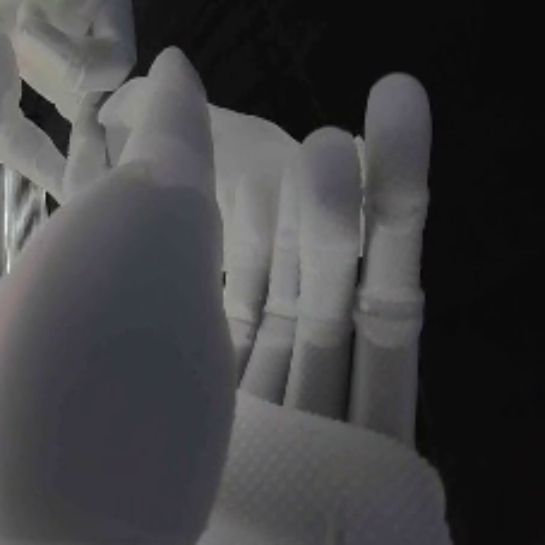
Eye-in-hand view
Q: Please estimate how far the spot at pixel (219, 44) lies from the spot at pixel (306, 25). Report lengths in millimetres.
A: approx 236 millimeters
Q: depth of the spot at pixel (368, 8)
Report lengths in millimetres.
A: I'd estimate 528 millimeters.
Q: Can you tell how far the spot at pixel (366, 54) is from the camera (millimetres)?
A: It's 546 millimeters away.
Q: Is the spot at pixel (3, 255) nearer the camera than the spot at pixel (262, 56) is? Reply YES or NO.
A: NO
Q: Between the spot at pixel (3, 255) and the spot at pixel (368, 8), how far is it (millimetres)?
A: Estimated: 1456 millimeters.
